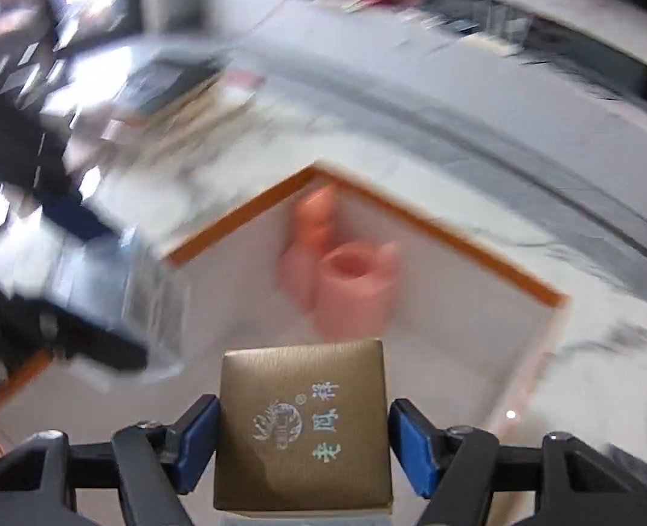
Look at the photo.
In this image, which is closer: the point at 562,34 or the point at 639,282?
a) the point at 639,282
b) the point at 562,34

a) the point at 639,282

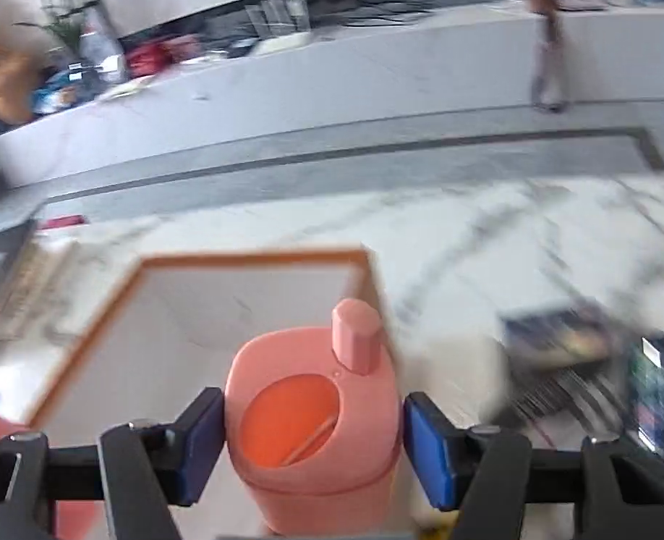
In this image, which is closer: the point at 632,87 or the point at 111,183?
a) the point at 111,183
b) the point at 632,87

b) the point at 632,87

